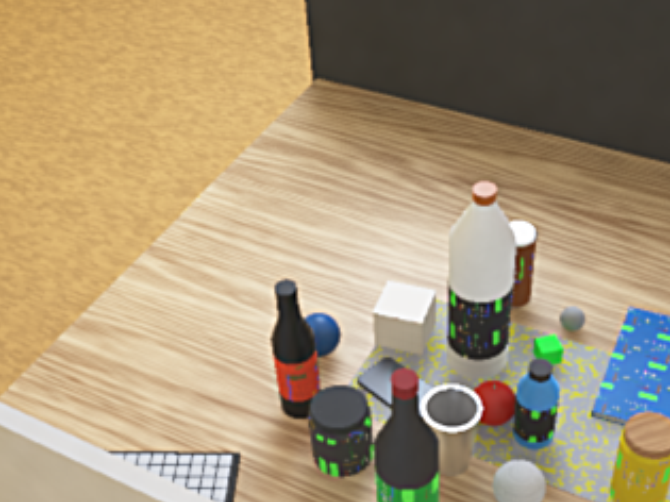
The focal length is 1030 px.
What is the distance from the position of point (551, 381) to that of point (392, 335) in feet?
0.926

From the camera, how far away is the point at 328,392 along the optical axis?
1352mm

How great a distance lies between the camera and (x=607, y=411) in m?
1.413

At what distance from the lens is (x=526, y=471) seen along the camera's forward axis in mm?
1283

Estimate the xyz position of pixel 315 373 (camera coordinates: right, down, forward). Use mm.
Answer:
(-26, 170, 1416)

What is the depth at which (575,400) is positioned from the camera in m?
1.447

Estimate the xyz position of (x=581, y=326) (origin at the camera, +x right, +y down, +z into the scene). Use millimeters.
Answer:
(365, 113, 1534)

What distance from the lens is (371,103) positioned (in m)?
2.050

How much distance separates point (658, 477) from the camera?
4.065ft

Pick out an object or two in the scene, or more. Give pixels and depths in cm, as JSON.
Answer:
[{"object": "jar", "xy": [645, 462], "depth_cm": 122.4}, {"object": "bottle", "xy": [479, 286], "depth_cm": 137.0}]

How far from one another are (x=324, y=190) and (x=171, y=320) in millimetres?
395

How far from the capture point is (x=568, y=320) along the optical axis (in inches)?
60.14

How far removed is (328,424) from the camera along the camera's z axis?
1.311 meters
